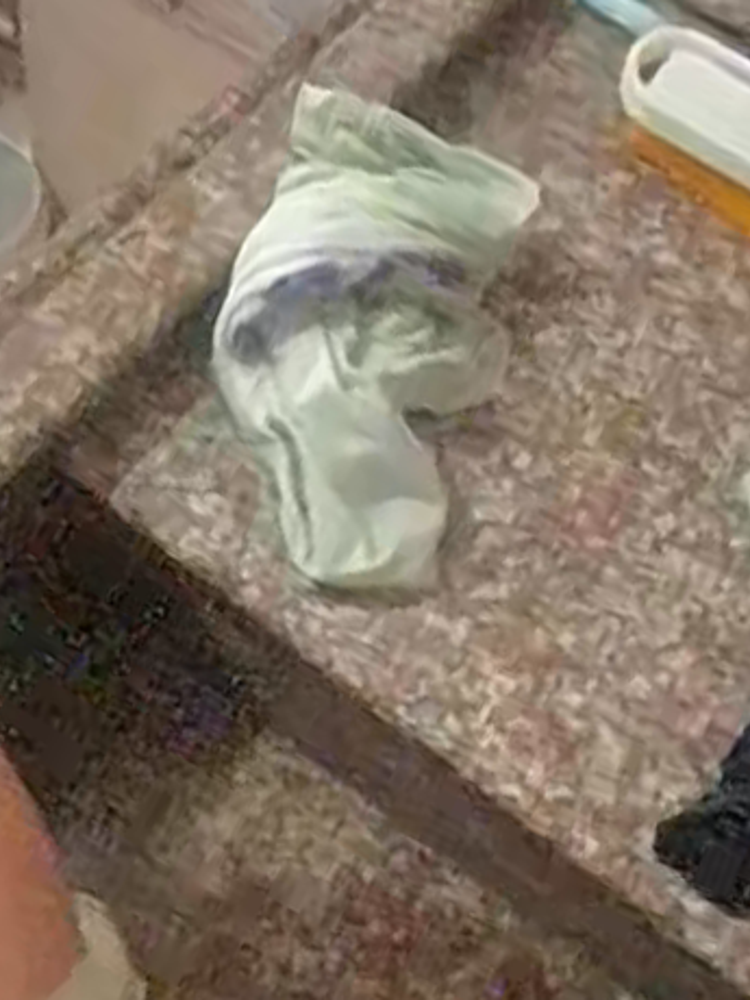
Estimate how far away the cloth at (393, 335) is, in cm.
58.6
